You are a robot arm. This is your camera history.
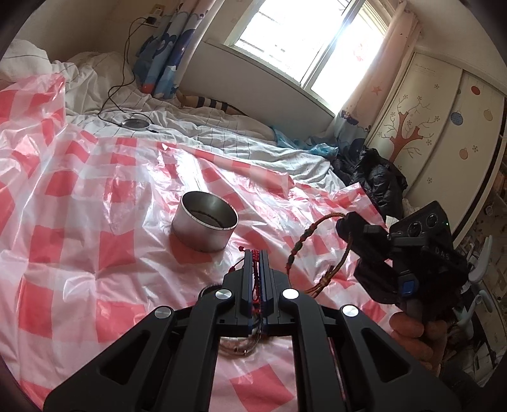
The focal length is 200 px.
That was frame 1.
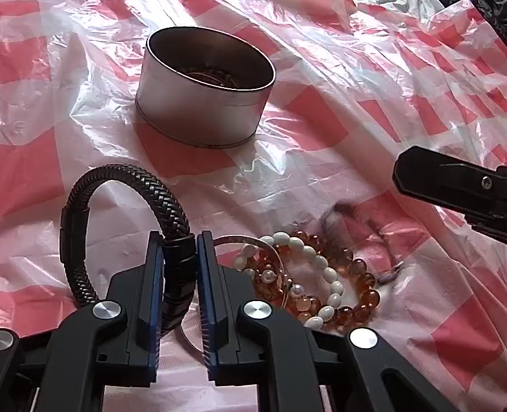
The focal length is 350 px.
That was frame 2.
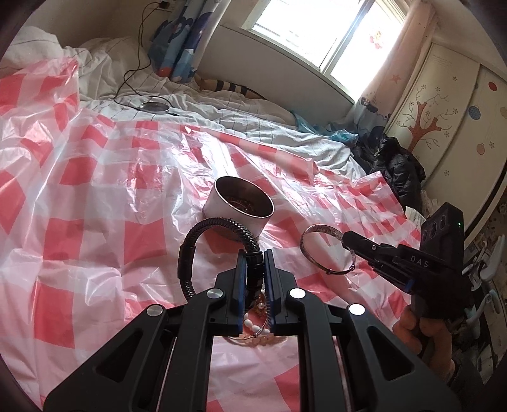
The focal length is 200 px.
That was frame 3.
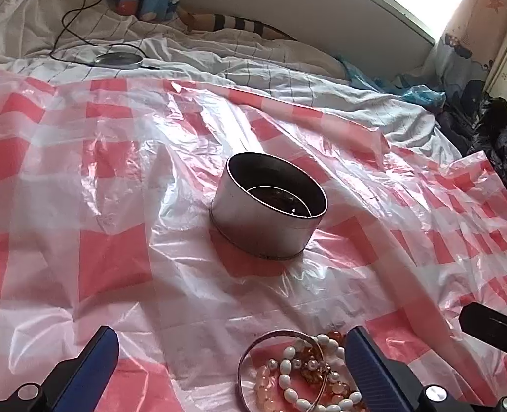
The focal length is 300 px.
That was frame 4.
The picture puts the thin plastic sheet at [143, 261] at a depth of 20 centimetres.
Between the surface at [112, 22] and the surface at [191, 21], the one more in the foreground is the surface at [112, 22].
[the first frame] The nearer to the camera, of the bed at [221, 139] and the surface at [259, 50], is the bed at [221, 139].
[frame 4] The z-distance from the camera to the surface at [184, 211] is 25 centimetres.
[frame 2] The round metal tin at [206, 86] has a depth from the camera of 20 centimetres.
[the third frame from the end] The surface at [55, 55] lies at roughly 23 centimetres from the camera.
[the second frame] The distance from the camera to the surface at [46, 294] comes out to 14 centimetres.
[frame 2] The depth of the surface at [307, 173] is 25 centimetres.
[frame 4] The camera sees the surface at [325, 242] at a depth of 30 centimetres.
